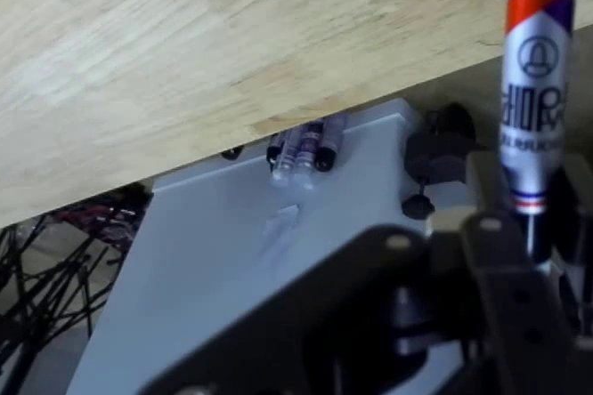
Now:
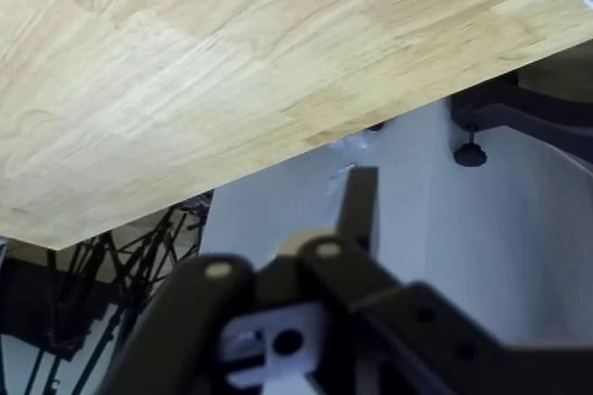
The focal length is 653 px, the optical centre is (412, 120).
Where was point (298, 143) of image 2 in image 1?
[244, 129]
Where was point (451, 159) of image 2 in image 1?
[399, 210]
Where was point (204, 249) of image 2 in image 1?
[120, 282]
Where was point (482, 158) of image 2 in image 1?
[429, 211]
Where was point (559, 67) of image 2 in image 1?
hidden
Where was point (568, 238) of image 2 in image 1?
hidden
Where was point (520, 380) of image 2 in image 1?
on the gripper
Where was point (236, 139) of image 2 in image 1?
[176, 116]
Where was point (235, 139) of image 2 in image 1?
[175, 116]
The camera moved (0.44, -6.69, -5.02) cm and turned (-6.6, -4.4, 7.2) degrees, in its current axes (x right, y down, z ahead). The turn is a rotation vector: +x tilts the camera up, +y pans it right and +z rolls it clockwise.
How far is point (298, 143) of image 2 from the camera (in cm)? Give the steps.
In image 1: (244, 129)
Lens distortion: small
With the camera's turn undone = (244, 129) rotated by (6.6, 4.4, -7.2) degrees = (294, 72)
Disparity in y = 72 − 143 = -71 px
Pixels from centre = 72 − 120 = -48 px
Depth = (focal length × move down − pixels from centre × move ahead) / disparity = (653 × (-6.69) − (-48) × (-5.02)) / (-71) = (-4368.57 − 240.96) / (-71) = -4609.53 / (-71) = 64.9 cm
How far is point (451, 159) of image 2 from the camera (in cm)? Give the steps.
In image 1: (399, 210)
Lens distortion: small
With the camera's turn undone = (399, 210) rotated by (6.6, 4.4, -7.2) degrees = (456, 132)
Disparity in y = 132 − 159 = -27 px
Pixels from centre = 132 − 120 = 12 px
Depth = (focal length × move down − pixels from centre × move ahead) / disparity = (653 × (-6.69) − 12 × (-5.02)) / (-27) = (-4368.57 − (-60.24)) / (-27) = -4308.33 / (-27) = 159.6 cm
